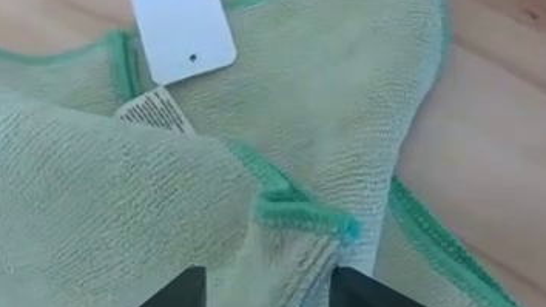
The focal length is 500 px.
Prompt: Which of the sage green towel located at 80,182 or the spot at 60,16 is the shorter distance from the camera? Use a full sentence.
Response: Between the sage green towel located at 80,182 and the spot at 60,16, the one that comes first in depth is the sage green towel located at 80,182.

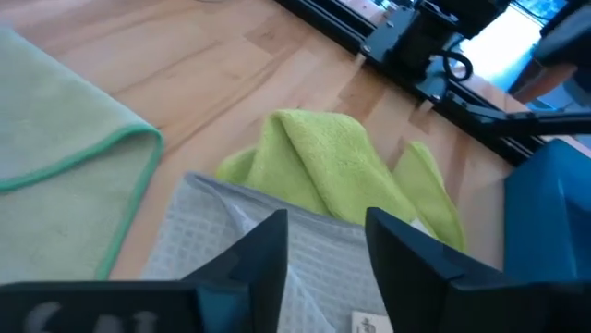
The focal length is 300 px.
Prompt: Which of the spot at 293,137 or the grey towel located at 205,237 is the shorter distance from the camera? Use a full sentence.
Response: Between the spot at 293,137 and the grey towel located at 205,237, the one that comes first in depth is the grey towel located at 205,237.

